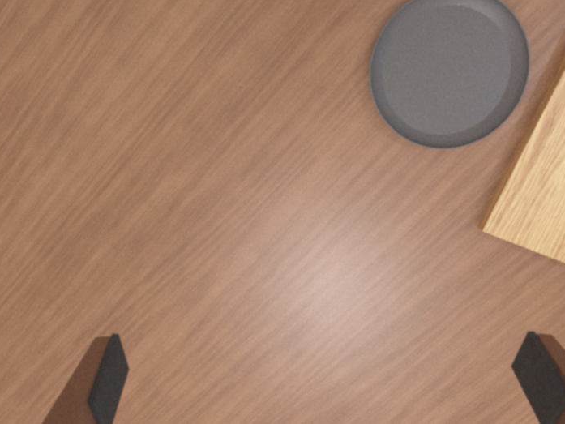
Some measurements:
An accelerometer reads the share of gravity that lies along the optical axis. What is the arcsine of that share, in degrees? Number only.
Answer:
75
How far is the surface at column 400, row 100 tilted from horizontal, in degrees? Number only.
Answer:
0
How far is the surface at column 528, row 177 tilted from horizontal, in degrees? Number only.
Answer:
0
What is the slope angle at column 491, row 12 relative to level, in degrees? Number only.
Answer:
30
